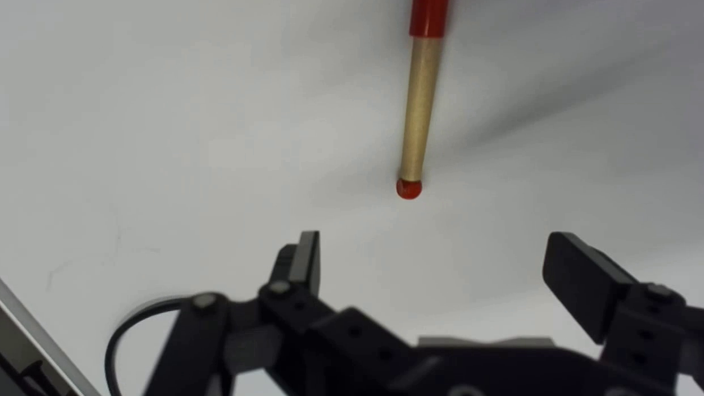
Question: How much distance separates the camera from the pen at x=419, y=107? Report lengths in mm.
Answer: I'd estimate 211 mm.

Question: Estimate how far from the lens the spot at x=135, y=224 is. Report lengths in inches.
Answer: Looks like 11.5 in.

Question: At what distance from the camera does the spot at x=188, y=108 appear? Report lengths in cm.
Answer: Maybe 24.7 cm.

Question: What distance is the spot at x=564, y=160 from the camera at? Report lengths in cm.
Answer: 21.5 cm.

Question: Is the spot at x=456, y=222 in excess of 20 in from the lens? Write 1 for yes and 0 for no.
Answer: 0

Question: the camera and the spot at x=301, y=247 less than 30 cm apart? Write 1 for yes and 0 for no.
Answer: 1

